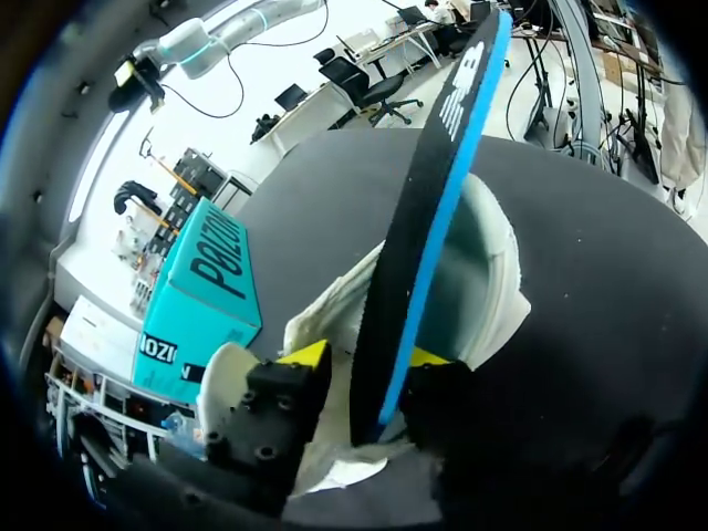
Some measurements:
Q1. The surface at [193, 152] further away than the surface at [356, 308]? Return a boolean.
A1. true

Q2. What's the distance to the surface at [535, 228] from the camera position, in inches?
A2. 6.4 in

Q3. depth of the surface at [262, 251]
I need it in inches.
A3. 17.7 in

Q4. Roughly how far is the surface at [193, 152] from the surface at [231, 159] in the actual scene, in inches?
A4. 23.2 in

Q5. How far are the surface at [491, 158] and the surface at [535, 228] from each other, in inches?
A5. 4.6 in

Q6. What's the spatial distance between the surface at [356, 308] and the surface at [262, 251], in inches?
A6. 14.2 in

